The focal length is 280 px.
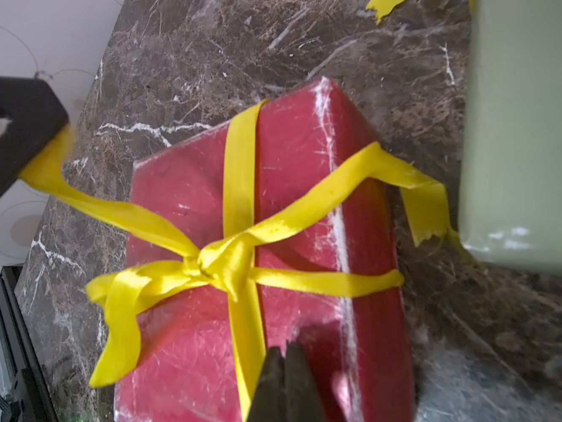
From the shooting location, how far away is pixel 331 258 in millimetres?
96

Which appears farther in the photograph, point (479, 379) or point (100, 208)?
point (479, 379)

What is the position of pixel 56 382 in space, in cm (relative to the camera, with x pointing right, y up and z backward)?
(-25.8, -18.3, -33.8)

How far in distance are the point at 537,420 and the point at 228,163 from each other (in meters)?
0.162

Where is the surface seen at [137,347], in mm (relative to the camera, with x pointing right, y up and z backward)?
(-67, -59, -136)

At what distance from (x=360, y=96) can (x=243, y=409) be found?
0.170 metres

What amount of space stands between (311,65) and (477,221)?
16.4 centimetres

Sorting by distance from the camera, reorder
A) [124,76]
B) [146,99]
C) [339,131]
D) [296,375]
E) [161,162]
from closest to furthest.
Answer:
1. [296,375]
2. [339,131]
3. [161,162]
4. [146,99]
5. [124,76]

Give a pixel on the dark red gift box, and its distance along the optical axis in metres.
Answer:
(188, 341), 0.128 metres

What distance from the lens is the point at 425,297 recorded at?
5.73 inches

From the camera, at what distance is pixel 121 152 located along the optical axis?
1.118 ft

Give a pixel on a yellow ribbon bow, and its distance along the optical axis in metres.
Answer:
(219, 260), 0.102 metres

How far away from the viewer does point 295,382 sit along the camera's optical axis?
77 millimetres

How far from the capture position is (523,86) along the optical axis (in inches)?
3.33

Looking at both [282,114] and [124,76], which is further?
[124,76]

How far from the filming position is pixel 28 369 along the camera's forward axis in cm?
37.5

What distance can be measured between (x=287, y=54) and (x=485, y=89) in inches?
6.52

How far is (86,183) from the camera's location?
0.380m

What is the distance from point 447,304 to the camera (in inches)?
5.52
